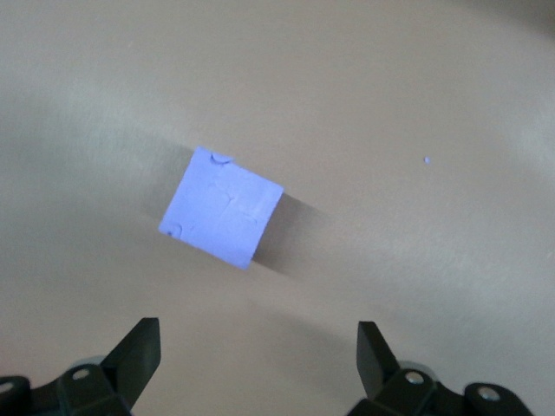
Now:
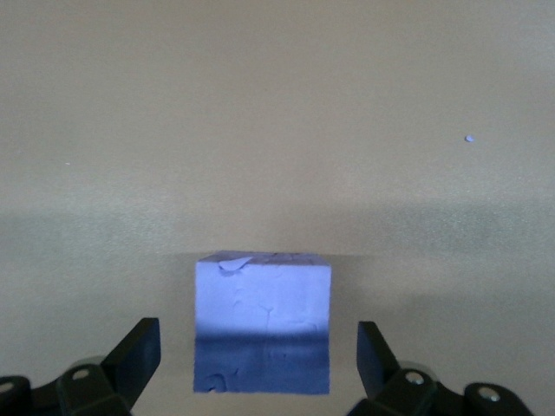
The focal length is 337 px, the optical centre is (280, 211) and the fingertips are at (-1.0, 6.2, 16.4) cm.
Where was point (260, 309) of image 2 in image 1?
[225, 195]
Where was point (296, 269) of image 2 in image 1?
[260, 180]
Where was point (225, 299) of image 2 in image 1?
[206, 178]
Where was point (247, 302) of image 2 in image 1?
[219, 187]
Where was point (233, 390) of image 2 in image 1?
[185, 239]
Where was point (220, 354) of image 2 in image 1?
[186, 213]
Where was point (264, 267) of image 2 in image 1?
[240, 169]
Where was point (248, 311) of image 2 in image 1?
[217, 193]
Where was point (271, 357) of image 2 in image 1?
[219, 229]
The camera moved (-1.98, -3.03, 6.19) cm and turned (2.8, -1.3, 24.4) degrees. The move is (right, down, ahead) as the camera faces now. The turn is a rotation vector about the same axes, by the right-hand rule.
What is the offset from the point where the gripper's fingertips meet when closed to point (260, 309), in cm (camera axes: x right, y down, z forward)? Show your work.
Match in image 1: (225, 195)
Lens distortion: small
Corrected for the turn = (225, 195) rotated by (-2.8, 1.3, -24.4) degrees = (234, 233)
Disparity in y = 233 − 309 = -76 px
Pixels from centre = 233 − 211 = 22 px
Depth = (focal length × move down − pixels from centre × move ahead) / disparity = (337 × (-3.03) − 22 × 6.19) / (-76) = (-1021.11 − 136.18) / (-76) = -1157.29 / (-76) = 15.2 cm
Right of the camera = (x − centre x) × depth / focal length = (260 − 280) × 15.2 / 337 = -0.9 cm
Down from the camera = (y − centre y) × depth / focal length = (309 − 211) × 15.2 / 337 = 4.4 cm
Offset = (right, down, depth) − fingertips = (-0.9, 4.4, 15.2) − (-1.0, 6.2, 16.4) = (0.1, -1.8, -1.2) cm
Between the fingers? no
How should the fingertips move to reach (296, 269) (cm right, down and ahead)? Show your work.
Match in image 1: (260, 180)
Lens distortion: small
Corrected for the turn = (260, 180) rotated by (-2.8, 1.3, -24.4) degrees = (260, 205)
Disparity in y = 205 − 269 = -64 px
Pixels from centre = 205 − 211 = -6 px
Depth = (focal length × move down − pixels from centre × move ahead) / disparity = (337 × (-3.03) − (-6) × 6.19) / (-64) = (-1021.11 − (-37.14)) / (-64) = -983.97 / (-64) = 15.4 cm
Right of the camera = (x − centre x) × depth / focal length = (296 − 280) × 15.4 / 337 = 0.7 cm
Down from the camera = (y − centre y) × depth / focal length = (269 − 211) × 15.4 / 337 = 2.7 cm
Offset = (right, down, depth) − fingertips = (0.7, 2.7, 15.4) − (-1.0, 6.2, 16.4) = (1.7, -3.5, -1.0) cm
Between the fingers? no
